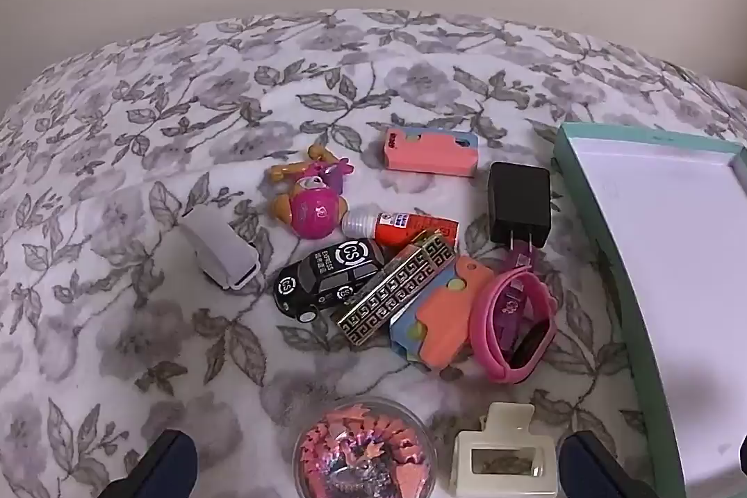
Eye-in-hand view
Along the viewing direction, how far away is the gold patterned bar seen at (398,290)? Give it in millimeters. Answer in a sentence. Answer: Relative to the camera, the gold patterned bar seen at (398,290) sits at a depth of 242 millimeters.
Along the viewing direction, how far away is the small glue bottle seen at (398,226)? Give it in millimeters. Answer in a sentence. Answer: Relative to the camera, the small glue bottle seen at (398,226) sits at a depth of 265 millimeters.
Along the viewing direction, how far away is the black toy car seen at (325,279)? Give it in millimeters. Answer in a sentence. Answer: Relative to the camera, the black toy car seen at (325,279) sits at a depth of 244 millimeters.
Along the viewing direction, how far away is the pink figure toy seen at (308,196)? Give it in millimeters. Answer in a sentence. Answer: Relative to the camera, the pink figure toy seen at (308,196) sits at a depth of 259 millimeters.
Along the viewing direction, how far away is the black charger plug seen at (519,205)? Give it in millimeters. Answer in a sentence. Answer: Relative to the camera, the black charger plug seen at (519,205) sits at a depth of 260 millimeters.
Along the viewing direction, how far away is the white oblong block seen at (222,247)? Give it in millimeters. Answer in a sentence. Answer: Relative to the camera, the white oblong block seen at (222,247) sits at a depth of 242 millimeters.
